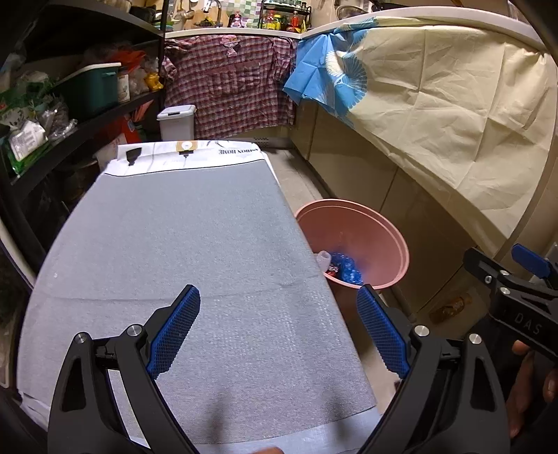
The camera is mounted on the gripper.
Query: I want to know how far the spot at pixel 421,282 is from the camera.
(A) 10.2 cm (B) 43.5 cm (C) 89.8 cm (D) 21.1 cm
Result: B
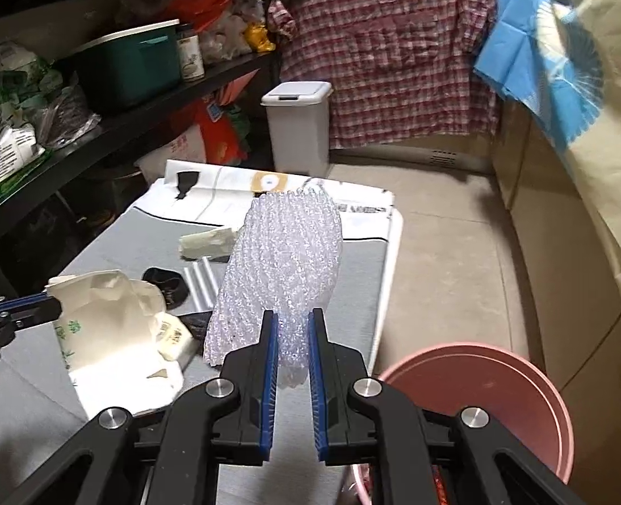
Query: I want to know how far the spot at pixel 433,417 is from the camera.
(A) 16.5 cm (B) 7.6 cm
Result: B
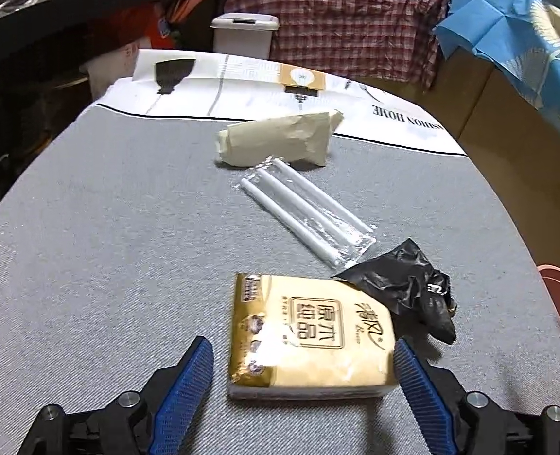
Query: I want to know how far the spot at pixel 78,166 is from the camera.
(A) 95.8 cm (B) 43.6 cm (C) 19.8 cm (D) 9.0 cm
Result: C
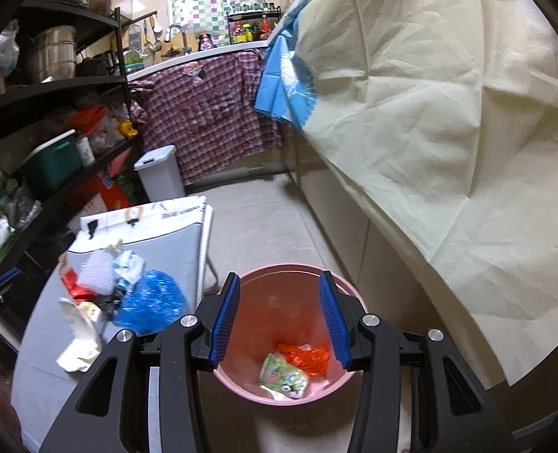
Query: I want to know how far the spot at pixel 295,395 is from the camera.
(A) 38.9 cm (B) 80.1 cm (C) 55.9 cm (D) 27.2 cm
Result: A
